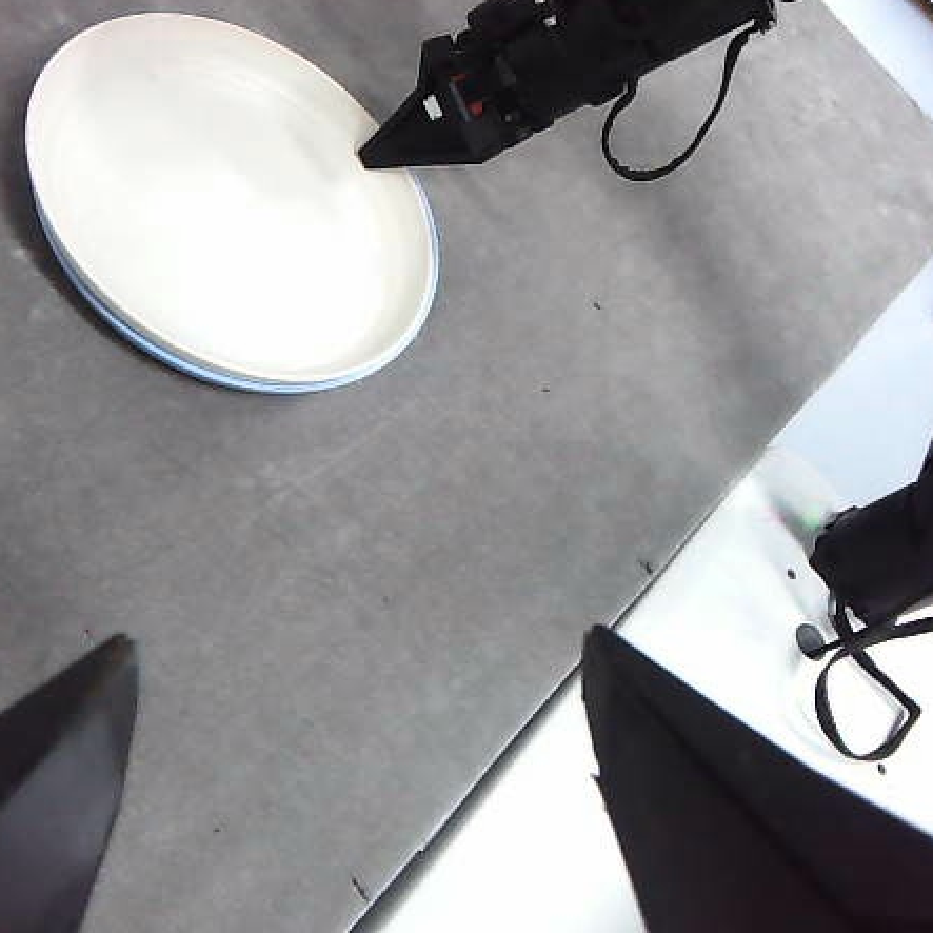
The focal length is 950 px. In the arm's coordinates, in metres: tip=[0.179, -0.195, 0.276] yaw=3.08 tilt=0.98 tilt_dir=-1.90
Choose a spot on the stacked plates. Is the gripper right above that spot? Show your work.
Stacked plates: at (226, 199)
Going straight down, the gripper lands at: (94, 904)
Gap right in the image ≈ 0.016 m
Gap up in the image ≈ 0.317 m
Image right, in the arm's axes = (cos(yaw), sin(yaw)) = (cos(3.08), sin(3.08)) = (-0.998, 0.062)
Image up, in the arm's axes = (-sin(yaw), cos(yaw)) = (-0.062, -0.998)
Move = gap right · image right + gap up · image up = 0.016 · (-0.998, 0.062) + 0.317 · (-0.062, -0.998) = (-0.036, -0.315) m
Goal = tip + move = (0.179, -0.195) + (-0.036, -0.315) = (0.143, -0.510) m
Distance to move = √((-0.036)² + (-0.315)²) = 0.317 m
Lined up (within 0.02 m)? 0.317 ≥ 0.02, so no
